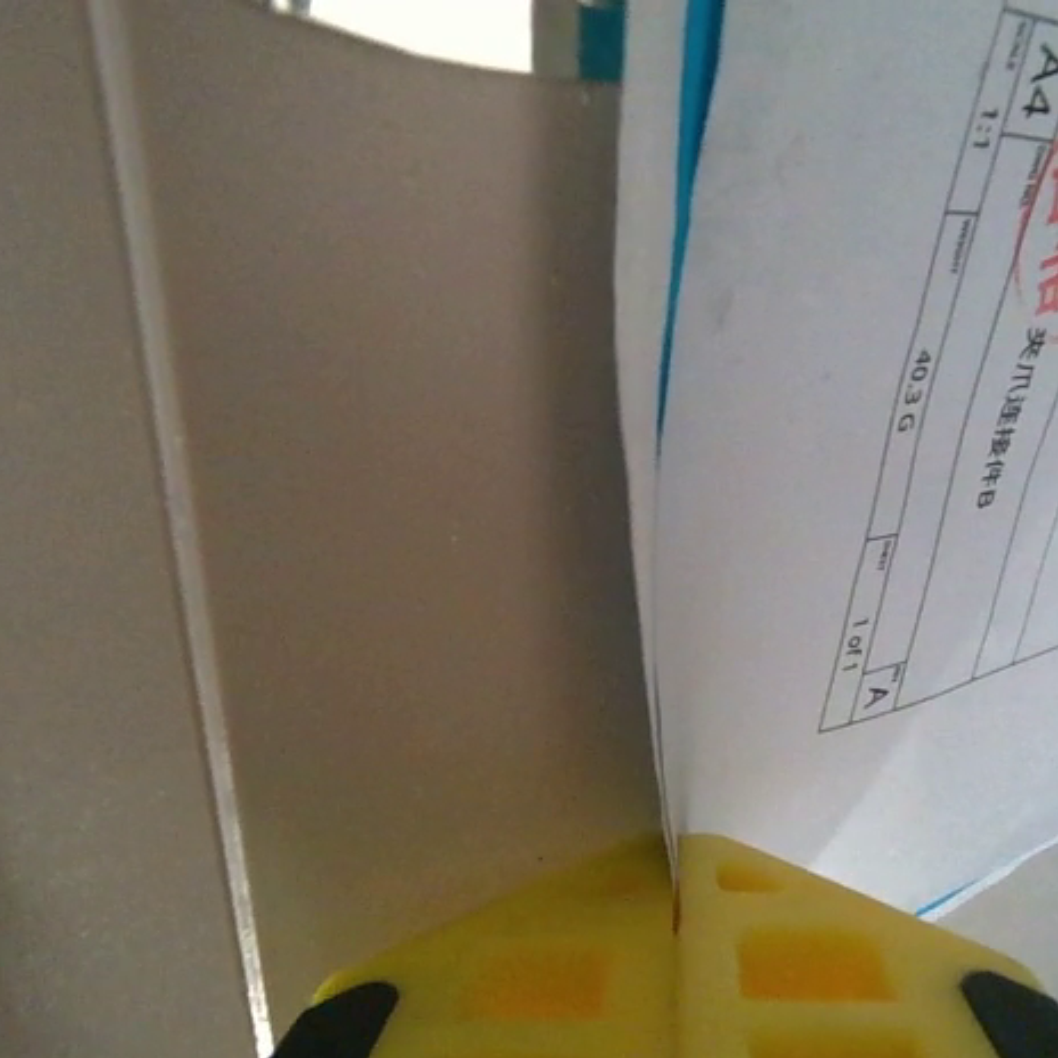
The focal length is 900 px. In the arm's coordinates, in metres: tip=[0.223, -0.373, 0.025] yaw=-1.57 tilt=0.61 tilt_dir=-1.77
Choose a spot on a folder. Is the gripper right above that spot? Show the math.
Folder: at (698, 92)
Where the gripper would land: (646, 842)
Offset right in the picture ≈ 0.006 m
Offset up in the picture ≈ 0.073 m
Picture right, in the arm's axes = (cos(yaw), sin(yaw)) = (cos(-1.57), sin(-1.57)) = (0.001, -1.000)
Picture up, in the arm's axes = (-sin(yaw), cos(yaw)) = (1.000, 0.001)
Move = offset right × picture right + offset up × picture up = 0.006 × (0.001, -1.000) + 0.073 × (1.000, 0.001) = (0.073, -0.006) m
New position = tip + move = (0.223, -0.373) + (0.073, -0.006) = (0.296, -0.379) m
Length of the move = √(0.073² + (-0.006)²) = 0.073 m
Lined up (within 0.02 m)? 0.073 ≥ 0.02, so no
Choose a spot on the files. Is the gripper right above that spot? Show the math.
Files: at (958, 505)
Where the gripper would land: (646, 842)
Offset right in the picture ≈ 0.040 m
Offset up in the picture ≈ 0.030 m
Picture right, in the arm's axes = (cos(yaw), sin(yaw)) = (cos(-1.57), sin(-1.57)) = (0.001, -1.000)
Picture up, in the arm's axes = (-sin(yaw), cos(yaw)) = (1.000, 0.001)
Move = offset right × picture right + offset up × picture up = 0.040 × (0.001, -1.000) + 0.030 × (1.000, 0.001) = (0.030, -0.040) m
New position = tip + move = (0.223, -0.373) + (0.030, -0.040) = (0.253, -0.413) m
Length of the move = √(0.030² + (-0.040)²) = 0.050 m
Lined up (within 0.02 m)? 0.050 ≥ 0.02, so no
